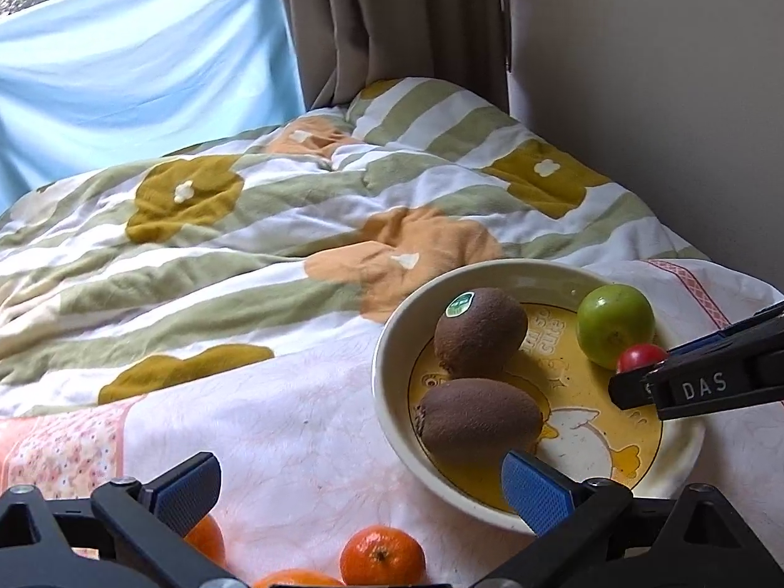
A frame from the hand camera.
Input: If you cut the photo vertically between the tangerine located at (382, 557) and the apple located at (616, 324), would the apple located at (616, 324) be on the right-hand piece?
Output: yes
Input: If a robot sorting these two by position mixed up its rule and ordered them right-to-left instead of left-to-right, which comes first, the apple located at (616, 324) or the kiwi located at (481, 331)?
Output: the apple
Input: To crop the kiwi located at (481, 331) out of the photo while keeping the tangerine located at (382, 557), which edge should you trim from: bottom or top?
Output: top
